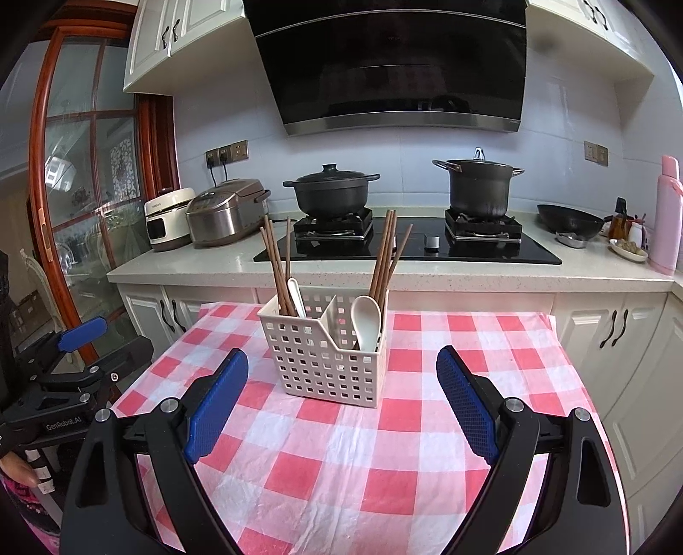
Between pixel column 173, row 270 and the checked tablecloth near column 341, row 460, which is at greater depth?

pixel column 173, row 270

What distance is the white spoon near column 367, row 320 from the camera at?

31.3 cm

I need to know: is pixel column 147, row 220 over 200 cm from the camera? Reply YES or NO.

NO

